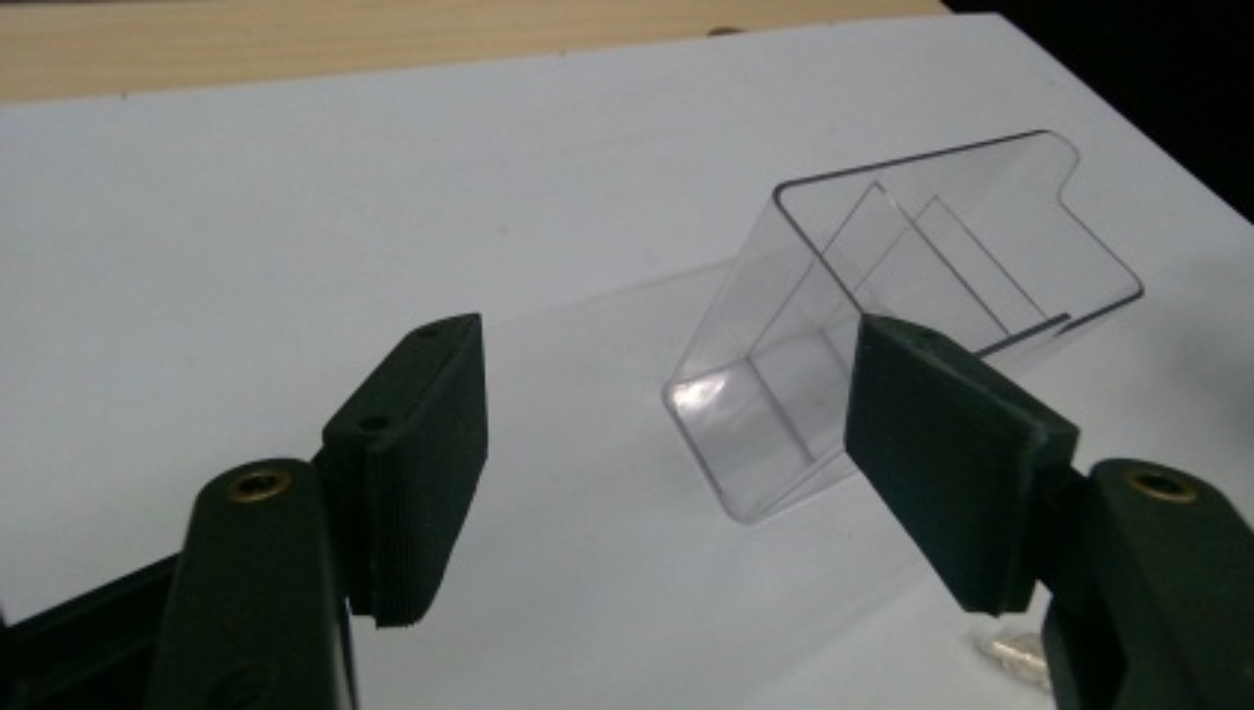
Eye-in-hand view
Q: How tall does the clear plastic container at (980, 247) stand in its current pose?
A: Its top is 102 millimetres up.
